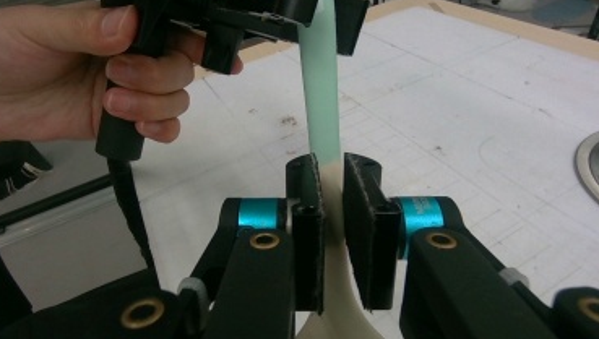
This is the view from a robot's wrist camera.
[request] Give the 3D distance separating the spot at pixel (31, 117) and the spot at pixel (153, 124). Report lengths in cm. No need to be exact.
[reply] roughly 8cm
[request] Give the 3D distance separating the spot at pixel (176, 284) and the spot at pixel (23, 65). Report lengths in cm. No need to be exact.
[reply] roughly 16cm
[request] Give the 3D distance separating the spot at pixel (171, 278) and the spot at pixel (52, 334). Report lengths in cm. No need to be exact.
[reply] roughly 16cm
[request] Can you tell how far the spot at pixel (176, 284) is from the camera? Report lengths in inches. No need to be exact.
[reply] roughly 10in
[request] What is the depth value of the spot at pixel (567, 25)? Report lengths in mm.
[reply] roughly 1982mm
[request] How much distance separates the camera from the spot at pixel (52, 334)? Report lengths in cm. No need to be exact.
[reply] roughly 31cm
